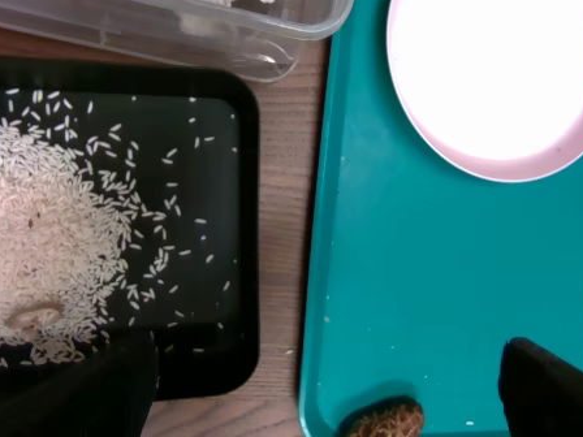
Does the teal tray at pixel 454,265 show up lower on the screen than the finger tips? No.
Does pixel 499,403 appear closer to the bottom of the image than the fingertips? Yes.
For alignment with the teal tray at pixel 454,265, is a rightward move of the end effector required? Yes.
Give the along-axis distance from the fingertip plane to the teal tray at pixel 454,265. ~19.1 cm.
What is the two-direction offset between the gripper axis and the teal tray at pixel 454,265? Right by 9.2 cm, down by 10.7 cm.
